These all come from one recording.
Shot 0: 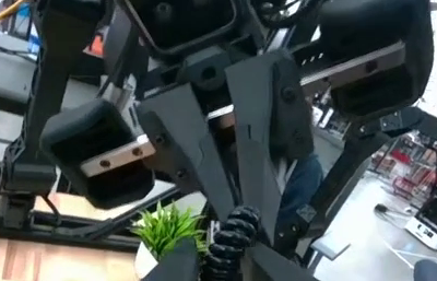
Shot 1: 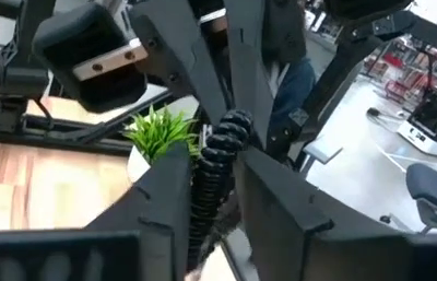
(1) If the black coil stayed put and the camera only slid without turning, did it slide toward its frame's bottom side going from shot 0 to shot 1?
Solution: yes
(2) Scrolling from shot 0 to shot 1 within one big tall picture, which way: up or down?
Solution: down
